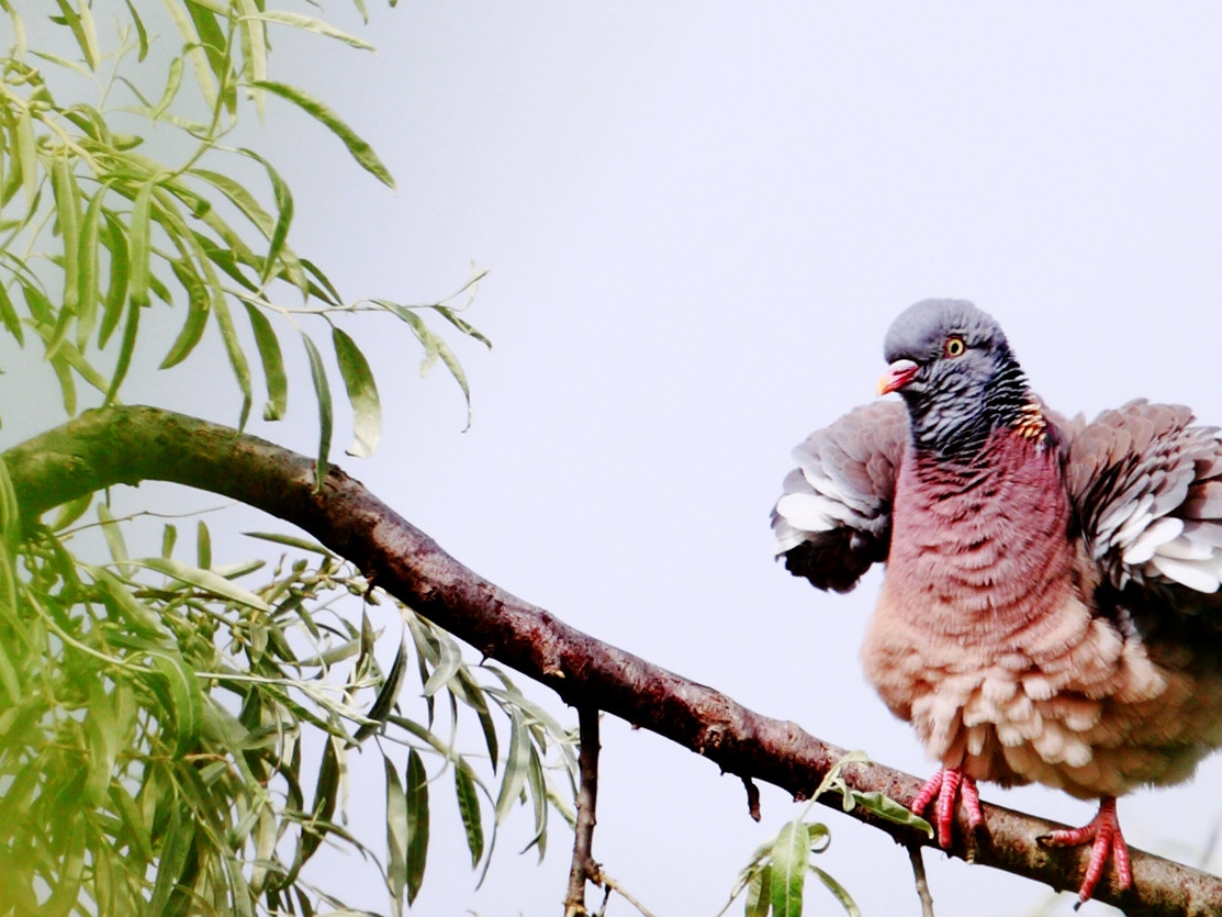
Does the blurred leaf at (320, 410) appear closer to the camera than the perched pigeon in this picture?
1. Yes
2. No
1.
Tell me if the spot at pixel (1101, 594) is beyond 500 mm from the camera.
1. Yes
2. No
1.
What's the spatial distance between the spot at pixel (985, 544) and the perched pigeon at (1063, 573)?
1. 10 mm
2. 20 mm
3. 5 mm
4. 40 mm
4.
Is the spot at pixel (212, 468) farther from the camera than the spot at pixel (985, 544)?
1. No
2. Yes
1.
